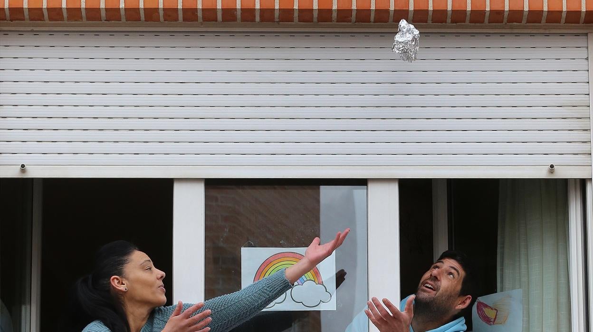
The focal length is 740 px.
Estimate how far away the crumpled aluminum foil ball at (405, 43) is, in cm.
311.5
